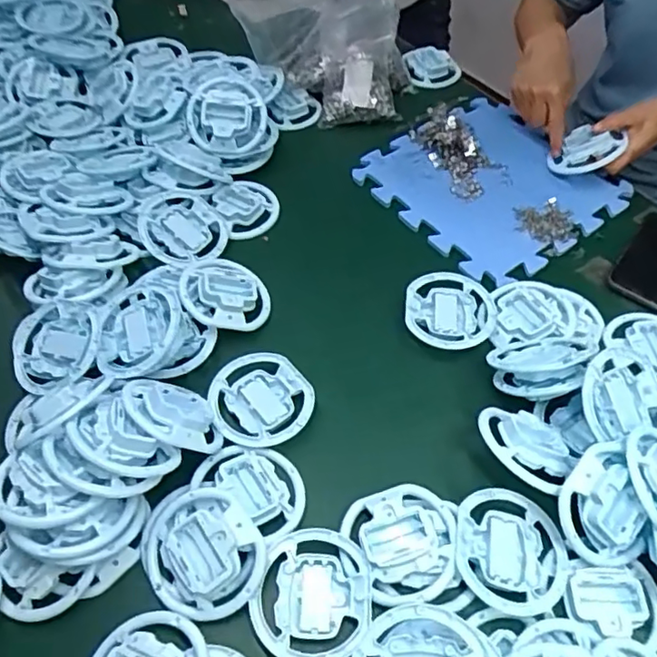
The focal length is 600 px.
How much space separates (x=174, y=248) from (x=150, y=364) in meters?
0.217

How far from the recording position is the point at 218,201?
82.5 centimetres

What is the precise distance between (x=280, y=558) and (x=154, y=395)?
0.189m

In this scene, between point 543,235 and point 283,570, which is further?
point 543,235

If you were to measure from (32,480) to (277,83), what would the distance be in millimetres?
680

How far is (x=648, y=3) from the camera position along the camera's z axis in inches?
35.24

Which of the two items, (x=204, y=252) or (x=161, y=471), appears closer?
(x=161, y=471)

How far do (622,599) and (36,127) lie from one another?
0.965 meters

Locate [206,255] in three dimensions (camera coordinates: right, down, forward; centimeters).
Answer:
(-15.3, -9.2, 75.2)

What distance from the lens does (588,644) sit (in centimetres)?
48.1

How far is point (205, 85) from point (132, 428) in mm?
561

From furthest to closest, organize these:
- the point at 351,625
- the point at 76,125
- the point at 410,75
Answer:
the point at 410,75
the point at 76,125
the point at 351,625

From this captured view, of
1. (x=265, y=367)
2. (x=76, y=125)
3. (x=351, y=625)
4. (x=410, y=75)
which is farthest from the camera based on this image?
(x=410, y=75)

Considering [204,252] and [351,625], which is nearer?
[351,625]

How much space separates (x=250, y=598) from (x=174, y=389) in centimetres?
20.7

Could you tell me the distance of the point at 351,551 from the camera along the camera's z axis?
0.526 meters

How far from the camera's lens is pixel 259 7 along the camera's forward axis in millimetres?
1276

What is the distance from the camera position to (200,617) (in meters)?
0.503

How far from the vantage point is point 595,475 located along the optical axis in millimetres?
521

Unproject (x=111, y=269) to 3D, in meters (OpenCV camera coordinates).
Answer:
(-0.256, -0.069, 0.707)

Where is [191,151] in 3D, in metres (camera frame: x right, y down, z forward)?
(-0.195, -0.250, 0.848)

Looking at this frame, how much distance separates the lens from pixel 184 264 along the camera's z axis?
73.9cm

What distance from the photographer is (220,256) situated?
0.761m
